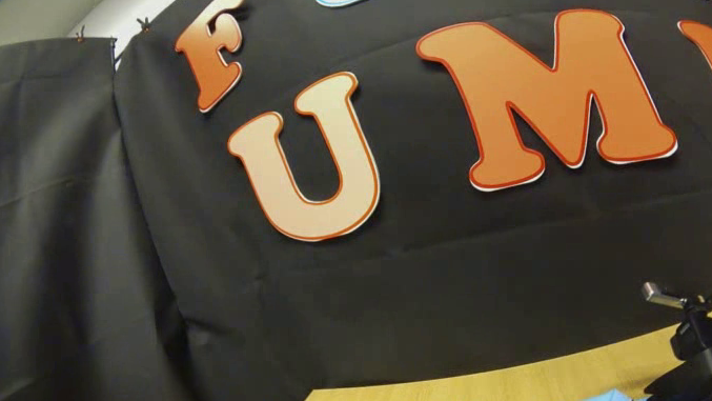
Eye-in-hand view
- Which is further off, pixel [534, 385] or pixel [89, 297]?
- pixel [89, 297]
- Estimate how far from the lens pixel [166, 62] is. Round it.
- 78cm
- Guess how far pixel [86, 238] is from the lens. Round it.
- 65cm
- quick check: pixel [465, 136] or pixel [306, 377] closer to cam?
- pixel [465, 136]
